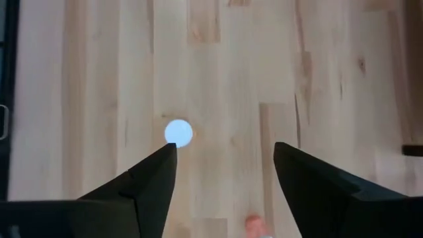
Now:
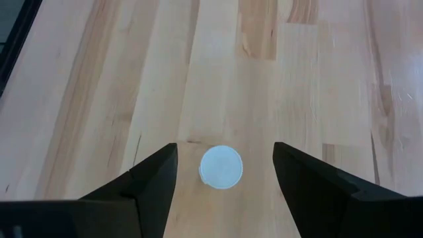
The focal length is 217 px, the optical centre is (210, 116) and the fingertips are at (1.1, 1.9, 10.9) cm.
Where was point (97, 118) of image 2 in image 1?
[91, 110]
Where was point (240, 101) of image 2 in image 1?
[196, 79]
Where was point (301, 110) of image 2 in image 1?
[242, 80]
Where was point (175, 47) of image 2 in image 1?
[140, 42]
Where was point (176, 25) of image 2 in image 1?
[138, 22]
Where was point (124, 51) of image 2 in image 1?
[100, 53]
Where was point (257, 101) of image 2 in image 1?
[209, 77]
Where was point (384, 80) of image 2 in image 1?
[305, 47]
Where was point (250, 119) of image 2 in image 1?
[205, 92]
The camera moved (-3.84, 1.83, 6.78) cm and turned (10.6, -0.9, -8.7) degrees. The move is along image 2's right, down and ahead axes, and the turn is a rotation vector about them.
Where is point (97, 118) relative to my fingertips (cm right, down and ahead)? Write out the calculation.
Match in image 1: (91, 110)
Lens distortion: small, but the parallax is too slight for a reliable depth
Depth ≈ 20.6 cm
Right of the camera = (x − centre x) × depth ÷ focal length = (97 − 210) × 20.6 ÷ 217 = -10.7 cm
Down from the camera = (y − centre y) × depth ÷ focal length = (118 − 116) × 20.6 ÷ 217 = 0.2 cm
From the fingertips = (right, down, depth) − fingertips = (-10.7, 0.2, 20.6) − (1.1, 1.9, 10.9) = (-11.8, -1.7, 9.7) cm
Would the fingertips close on that exact spot? no
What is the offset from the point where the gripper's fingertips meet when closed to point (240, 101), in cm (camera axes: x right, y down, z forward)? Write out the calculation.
Match in image 1: (196, 79)
Lens distortion: small
With the camera's turn undone = (196, 79) rotated by (-10.6, 0.9, 8.7) degrees = (202, 118)
Shift in x = 202 − 240 = -38 px
Pixels from centre = 202 − 210 = -8 px
Depth = (focal length × move right − pixels from centre × move ahead) ÷ shift = (217 × (-3.84) − (-8) × 6.78) ÷ (-38) = (-833.28 − (-54.24)) ÷ (-38) = -779.04 ÷ (-38) = 20.5 cm
Right of the camera = (x − centre x) × depth ÷ focal length = (240 − 210) × 20.5 ÷ 217 = 2.8 cm
Down from the camera = (y − centre y) × depth ÷ focal length = (101 − 116) × 20.5 ÷ 217 = -1.4 cm
From the fingertips = (right, down, depth) − fingertips = (2.8, -1.4, 20.5) − (1.1, 1.9, 10.9) = (1.7, -3.3, 9.6) cm
Would the fingertips close on that exact spot? no
